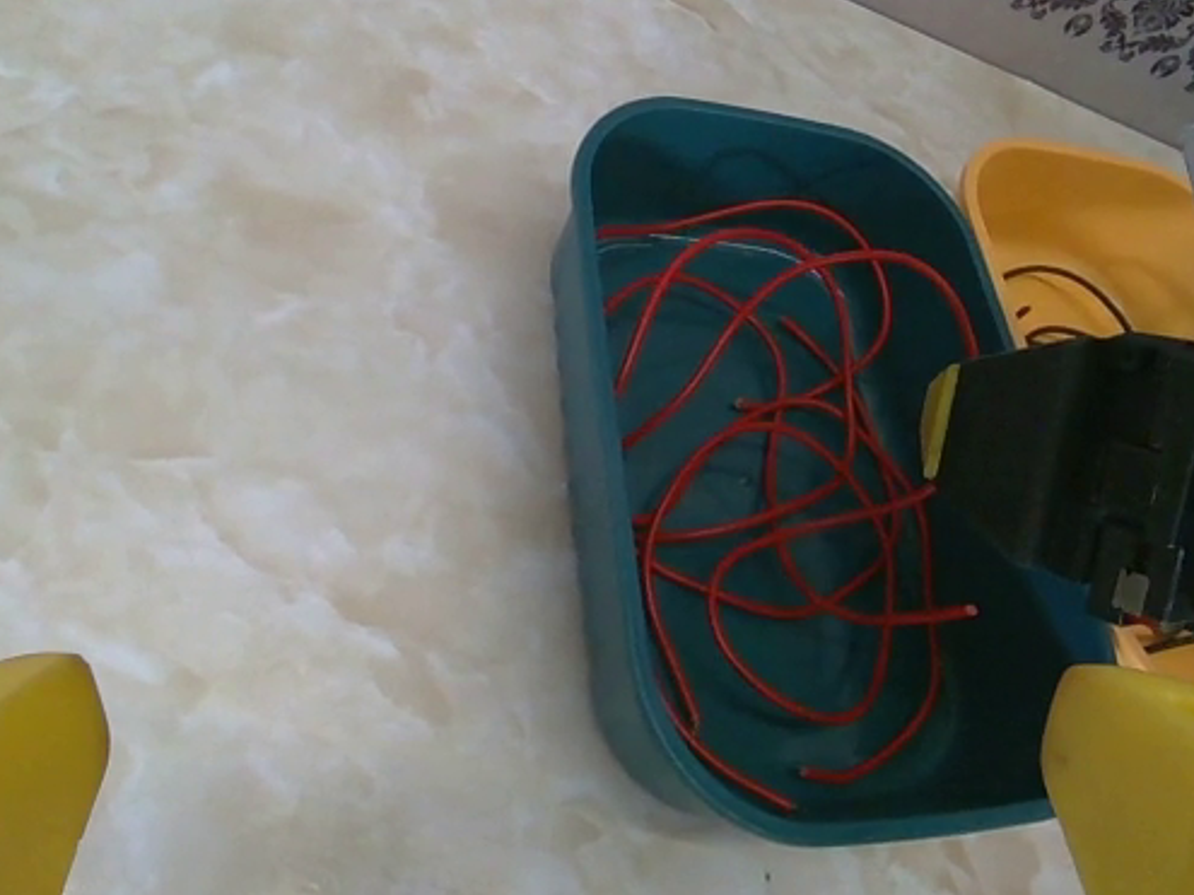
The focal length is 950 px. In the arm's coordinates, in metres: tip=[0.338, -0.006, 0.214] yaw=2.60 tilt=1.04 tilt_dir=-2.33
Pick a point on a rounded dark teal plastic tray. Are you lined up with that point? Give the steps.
Rounded dark teal plastic tray: pixel (666, 160)
Where the gripper would land, going straight down: (310, 849)
Offset right in the image ≈ 0.090 m
Offset up in the image ≈ 0.230 m
Image right, in the arm's axes = (cos(yaw), sin(yaw)) = (cos(2.60), sin(2.60)) = (-0.857, 0.516)
Image up, in the arm's axes = (-sin(yaw), cos(yaw)) = (-0.516, -0.857)
Move = offset right × image right + offset up × image up = 0.090 × (-0.857, 0.516) + 0.230 × (-0.516, -0.857) = (-0.196, -0.151) m
New position = tip + move = (0.338, -0.006) + (-0.196, -0.151) = (0.142, -0.157) m
Distance to move = √((-0.196)² + (-0.151)²) = 0.247 m
Lined up (within 0.02 m)? 0.247 ≥ 0.02, so no
